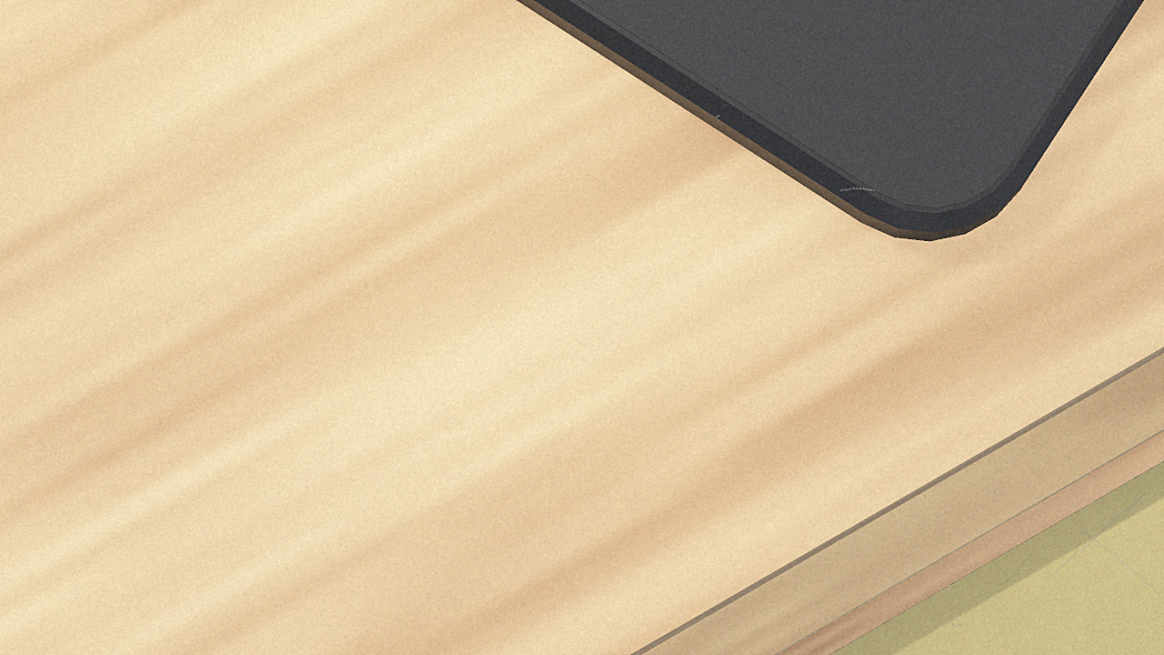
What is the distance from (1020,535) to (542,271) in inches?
22.74

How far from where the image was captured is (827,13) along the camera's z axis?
1.152 feet

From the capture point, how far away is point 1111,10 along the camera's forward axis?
351 mm

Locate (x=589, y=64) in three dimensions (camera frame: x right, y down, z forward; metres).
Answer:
(0.001, -0.024, 0.359)

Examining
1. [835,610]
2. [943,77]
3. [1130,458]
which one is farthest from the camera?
[1130,458]

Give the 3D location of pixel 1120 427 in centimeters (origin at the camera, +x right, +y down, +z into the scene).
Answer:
(8.9, 1.6, 63.9)

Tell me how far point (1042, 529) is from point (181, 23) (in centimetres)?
58.6

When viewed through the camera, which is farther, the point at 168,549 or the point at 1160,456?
the point at 1160,456

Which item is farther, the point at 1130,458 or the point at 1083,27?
the point at 1130,458

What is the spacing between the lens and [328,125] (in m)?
0.358

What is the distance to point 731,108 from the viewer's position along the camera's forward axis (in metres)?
0.350

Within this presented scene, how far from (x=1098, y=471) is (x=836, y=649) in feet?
0.250

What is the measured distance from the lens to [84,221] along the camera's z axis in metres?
0.357

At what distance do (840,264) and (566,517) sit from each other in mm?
34

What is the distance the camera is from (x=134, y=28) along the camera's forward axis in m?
0.360

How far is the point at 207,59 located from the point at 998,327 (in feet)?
0.254

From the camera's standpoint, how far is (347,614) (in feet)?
1.155

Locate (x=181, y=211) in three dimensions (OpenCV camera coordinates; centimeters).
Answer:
(-3.7, -1.1, 35.7)

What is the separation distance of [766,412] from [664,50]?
1.36 inches

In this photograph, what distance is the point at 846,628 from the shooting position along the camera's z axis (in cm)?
91.8

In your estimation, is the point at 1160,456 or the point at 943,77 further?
the point at 1160,456

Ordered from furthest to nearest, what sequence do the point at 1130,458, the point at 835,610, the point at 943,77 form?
the point at 1130,458 → the point at 835,610 → the point at 943,77

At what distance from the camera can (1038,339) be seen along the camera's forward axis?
35.5cm
